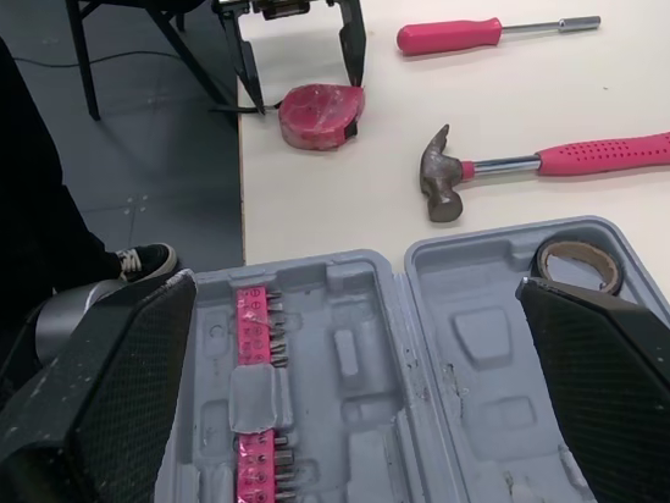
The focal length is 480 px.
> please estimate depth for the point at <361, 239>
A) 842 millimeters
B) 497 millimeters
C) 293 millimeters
C
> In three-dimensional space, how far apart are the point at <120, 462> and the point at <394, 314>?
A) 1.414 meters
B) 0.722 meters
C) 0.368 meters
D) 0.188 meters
D
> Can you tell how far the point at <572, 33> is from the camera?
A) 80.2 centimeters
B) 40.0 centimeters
B
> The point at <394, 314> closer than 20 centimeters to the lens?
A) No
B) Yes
A
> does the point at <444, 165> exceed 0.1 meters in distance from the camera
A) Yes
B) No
A
